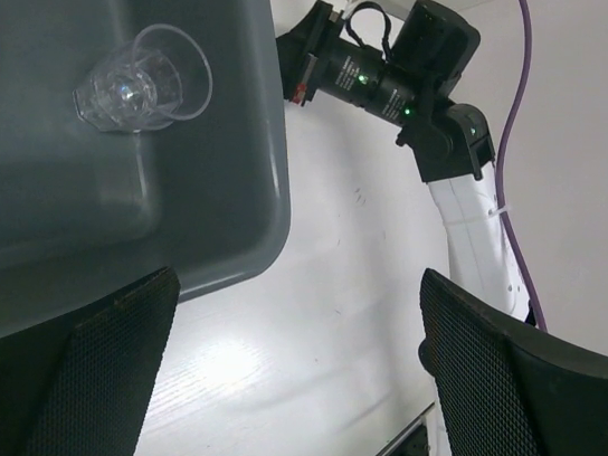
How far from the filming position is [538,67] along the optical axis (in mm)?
746

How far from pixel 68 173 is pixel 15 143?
4.1 centimetres

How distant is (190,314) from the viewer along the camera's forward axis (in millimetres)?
434

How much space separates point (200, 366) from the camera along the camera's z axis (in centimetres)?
44.1

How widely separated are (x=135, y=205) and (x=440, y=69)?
31.5 centimetres

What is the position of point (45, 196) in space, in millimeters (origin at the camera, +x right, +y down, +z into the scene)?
(-197, -24, 335)

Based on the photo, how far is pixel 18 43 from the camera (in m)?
0.323

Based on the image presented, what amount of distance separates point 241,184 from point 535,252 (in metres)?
0.667

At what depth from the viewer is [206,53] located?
1.077ft

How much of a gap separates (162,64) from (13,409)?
0.319 m

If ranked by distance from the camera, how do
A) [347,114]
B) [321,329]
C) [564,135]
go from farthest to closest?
[564,135], [347,114], [321,329]

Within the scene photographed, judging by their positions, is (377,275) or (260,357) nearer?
(260,357)

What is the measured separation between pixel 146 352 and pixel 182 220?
27.1 cm

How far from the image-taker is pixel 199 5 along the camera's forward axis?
12.71 inches

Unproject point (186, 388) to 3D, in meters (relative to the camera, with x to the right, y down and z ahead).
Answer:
(-0.115, 0.156, 0.429)

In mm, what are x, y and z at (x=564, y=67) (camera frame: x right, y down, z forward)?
(439, -270, 719)

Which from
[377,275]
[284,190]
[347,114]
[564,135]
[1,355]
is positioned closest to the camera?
[1,355]

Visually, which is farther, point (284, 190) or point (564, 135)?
point (564, 135)

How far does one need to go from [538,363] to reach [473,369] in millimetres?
28

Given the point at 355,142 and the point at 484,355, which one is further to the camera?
the point at 355,142

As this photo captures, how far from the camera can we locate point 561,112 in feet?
2.405

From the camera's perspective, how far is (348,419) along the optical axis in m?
0.623

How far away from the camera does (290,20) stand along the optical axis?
54.4 cm
